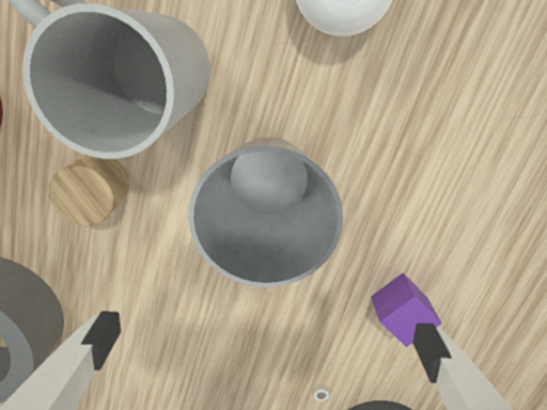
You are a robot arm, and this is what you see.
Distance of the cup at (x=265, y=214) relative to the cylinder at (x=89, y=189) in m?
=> 0.122m or so.
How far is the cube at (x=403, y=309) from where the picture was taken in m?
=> Looks like 0.308m.
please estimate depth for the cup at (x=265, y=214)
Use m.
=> Around 0.313m.
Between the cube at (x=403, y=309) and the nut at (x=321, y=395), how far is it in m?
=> My estimate is 0.132m.
